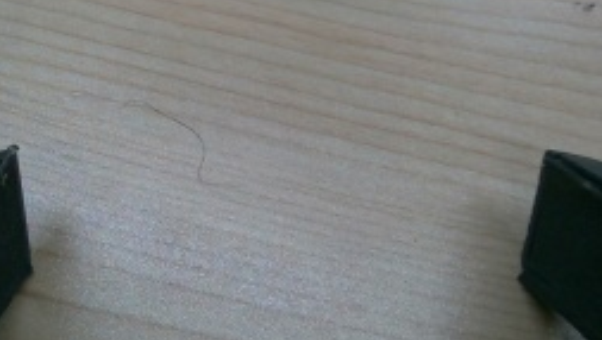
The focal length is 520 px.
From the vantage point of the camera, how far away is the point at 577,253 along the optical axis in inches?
3.13

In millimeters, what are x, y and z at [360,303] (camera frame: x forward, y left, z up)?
(97, -10, -24)

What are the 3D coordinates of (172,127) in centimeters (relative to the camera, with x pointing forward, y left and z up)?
(10.6, 2.7, 0.9)

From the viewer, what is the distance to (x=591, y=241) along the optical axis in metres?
0.077

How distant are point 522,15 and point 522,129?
0.103ft

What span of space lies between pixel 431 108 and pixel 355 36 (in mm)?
24

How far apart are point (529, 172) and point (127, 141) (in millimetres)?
82

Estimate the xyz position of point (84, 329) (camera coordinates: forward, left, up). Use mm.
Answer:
(89, 38, -28)

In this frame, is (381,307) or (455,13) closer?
(381,307)

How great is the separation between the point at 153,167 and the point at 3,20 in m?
0.054

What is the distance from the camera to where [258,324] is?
93mm

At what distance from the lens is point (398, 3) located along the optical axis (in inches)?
4.94

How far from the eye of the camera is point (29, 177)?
98mm

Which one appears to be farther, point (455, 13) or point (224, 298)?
point (455, 13)

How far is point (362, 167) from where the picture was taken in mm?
107

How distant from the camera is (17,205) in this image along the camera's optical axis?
0.075 m

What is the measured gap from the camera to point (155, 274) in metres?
0.094

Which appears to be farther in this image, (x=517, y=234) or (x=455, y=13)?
(x=455, y=13)

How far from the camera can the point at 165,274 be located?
0.094 metres

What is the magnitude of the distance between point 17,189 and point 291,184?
0.051 meters

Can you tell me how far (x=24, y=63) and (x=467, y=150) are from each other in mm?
98
